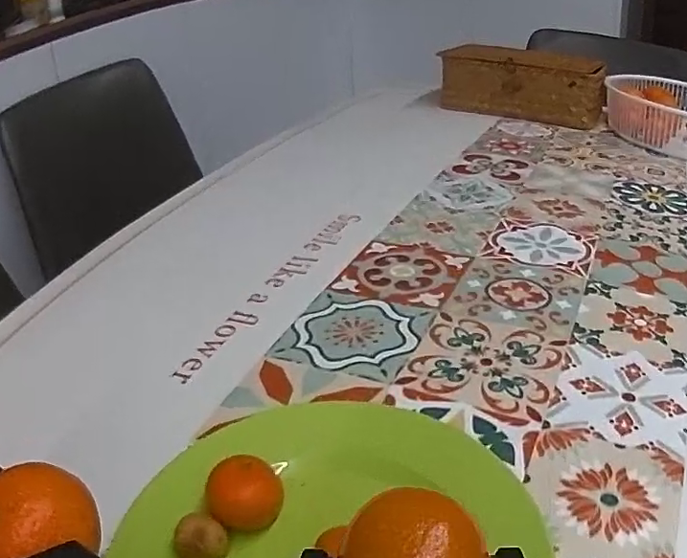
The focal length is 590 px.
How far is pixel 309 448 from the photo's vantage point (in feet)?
1.053

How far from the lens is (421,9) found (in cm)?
182.5

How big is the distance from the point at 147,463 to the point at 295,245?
278 mm

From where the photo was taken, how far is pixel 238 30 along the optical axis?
4.810ft

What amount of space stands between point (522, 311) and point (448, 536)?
0.357 m

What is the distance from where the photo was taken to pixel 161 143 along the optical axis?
1.158m

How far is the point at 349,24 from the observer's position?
1.925m

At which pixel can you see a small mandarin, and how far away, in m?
(245, 492), 0.274 m

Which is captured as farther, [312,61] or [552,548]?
[312,61]

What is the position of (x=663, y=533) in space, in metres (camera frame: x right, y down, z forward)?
(0.169, 0.129, 0.257)

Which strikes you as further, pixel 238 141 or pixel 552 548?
pixel 238 141

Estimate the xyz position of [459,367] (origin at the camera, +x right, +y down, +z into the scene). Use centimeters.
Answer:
(7.8, 5.9, 39.2)

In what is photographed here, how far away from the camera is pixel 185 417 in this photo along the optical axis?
0.376m

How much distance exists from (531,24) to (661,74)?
0.801 m

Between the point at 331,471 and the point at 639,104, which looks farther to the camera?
the point at 639,104

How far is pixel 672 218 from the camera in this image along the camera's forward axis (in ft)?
1.894

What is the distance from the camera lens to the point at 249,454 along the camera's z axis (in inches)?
12.53

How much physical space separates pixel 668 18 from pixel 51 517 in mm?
2358
